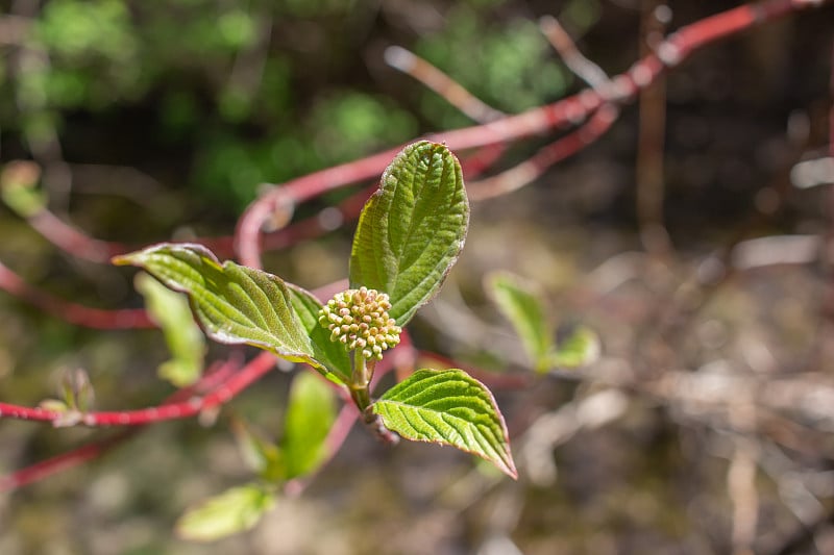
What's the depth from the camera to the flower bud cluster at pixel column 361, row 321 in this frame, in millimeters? 177
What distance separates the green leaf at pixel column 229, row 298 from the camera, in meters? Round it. 0.18
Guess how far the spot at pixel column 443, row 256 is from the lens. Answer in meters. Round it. 0.18
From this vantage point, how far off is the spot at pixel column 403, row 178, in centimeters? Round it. 18
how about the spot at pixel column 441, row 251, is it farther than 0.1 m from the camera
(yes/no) yes
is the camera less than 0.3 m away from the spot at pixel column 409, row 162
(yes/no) yes
